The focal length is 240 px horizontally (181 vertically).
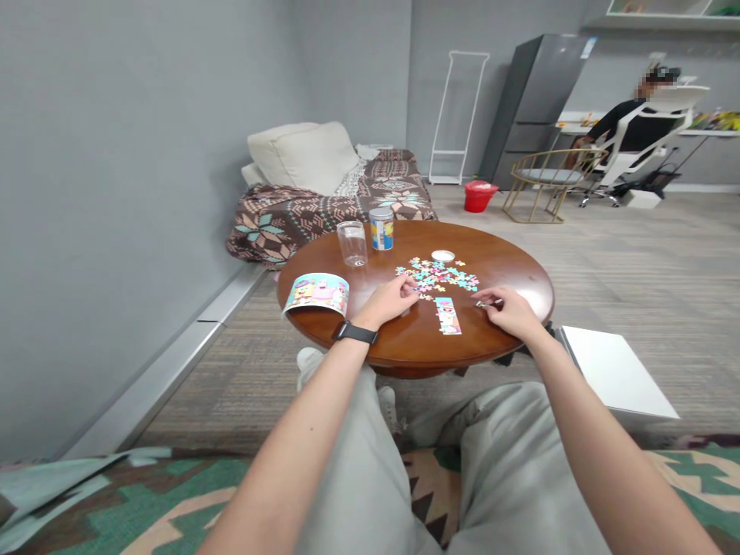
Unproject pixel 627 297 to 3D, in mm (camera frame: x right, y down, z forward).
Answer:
(1419, 149, 1153)

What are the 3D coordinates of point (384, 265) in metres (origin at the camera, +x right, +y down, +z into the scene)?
(0.038, -0.040, 0.590)

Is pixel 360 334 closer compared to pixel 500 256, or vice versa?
pixel 360 334

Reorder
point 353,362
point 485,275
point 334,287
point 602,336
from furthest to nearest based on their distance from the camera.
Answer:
point 602,336 > point 485,275 > point 334,287 > point 353,362

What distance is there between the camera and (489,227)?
6.451 ft

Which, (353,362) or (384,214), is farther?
(384,214)

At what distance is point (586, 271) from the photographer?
1362mm

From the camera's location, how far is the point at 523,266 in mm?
518

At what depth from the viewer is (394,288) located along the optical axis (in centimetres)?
38.8

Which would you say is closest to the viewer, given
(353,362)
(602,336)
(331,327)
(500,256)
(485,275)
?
(353,362)

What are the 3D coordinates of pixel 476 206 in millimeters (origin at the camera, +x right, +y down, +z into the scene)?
(996, -876, 2129)

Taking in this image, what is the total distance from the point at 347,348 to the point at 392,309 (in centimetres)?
10.0

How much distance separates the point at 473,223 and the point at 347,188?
1122 millimetres

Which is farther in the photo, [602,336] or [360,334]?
[602,336]

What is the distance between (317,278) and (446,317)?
0.248m

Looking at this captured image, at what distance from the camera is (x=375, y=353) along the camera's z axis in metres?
0.371

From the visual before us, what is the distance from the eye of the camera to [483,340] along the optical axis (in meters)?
0.357

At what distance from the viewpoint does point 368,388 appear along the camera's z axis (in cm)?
40.0

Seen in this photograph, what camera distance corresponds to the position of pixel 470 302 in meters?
0.427

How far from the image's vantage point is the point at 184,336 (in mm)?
1062

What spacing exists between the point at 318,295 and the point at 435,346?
0.214m

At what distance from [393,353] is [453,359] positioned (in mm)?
91

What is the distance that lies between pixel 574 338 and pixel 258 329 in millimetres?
1285
